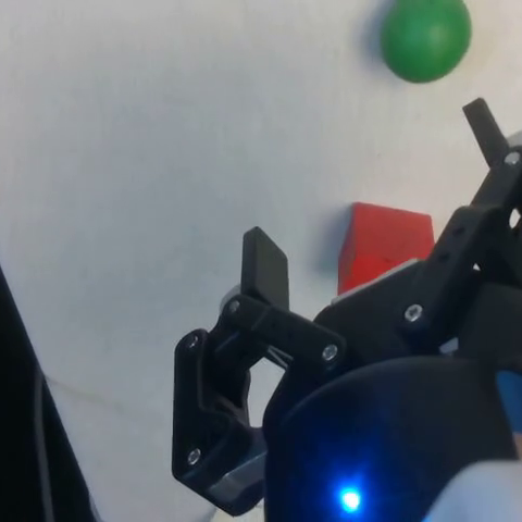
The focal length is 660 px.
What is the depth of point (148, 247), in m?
0.451
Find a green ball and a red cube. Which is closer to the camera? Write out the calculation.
Green ball: at (426, 38), depth ≈ 30.3 cm
Red cube: at (384, 244), depth ≈ 38.6 cm
Comparison: 30.3 < 38.6
Answer: green ball
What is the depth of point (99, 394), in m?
0.562
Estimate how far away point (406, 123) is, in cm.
37.5
